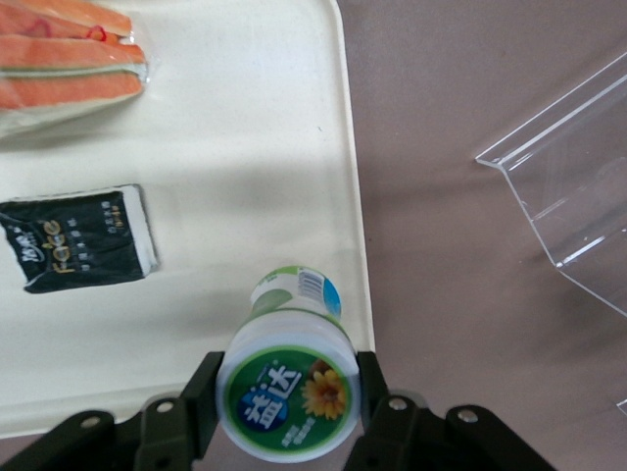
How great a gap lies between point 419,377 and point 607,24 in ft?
0.826

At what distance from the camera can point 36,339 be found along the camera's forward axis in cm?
25.9

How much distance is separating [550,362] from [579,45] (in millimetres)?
215

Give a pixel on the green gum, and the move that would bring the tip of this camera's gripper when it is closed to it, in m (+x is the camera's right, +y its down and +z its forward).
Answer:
[287,378], offset (-0.001, -0.003, -0.022)

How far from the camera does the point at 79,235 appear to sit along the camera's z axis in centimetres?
20.7

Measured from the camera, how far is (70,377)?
0.269m

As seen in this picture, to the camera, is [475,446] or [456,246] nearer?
[475,446]

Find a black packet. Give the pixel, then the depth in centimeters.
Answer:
(76, 238), 20.7 centimeters

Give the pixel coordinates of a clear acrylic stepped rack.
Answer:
(578, 196)

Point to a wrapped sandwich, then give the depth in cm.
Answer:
(58, 69), 16.6 cm

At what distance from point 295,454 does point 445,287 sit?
0.160 m

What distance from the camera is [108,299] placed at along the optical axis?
0.826 feet

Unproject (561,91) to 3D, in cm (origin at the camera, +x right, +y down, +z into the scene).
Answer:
(14.6, -8.6, 22.3)

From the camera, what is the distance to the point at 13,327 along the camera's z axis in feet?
0.839

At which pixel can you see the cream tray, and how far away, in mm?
(245, 119), 221 mm

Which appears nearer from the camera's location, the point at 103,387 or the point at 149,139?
the point at 149,139

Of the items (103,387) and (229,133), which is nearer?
(229,133)

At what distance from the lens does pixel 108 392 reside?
0.896 feet

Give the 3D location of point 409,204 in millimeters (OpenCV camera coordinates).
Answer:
(58, -20, 241)

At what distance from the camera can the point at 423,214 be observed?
0.799 feet

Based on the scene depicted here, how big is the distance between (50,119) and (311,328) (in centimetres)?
15.3

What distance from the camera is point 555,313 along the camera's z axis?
267 mm
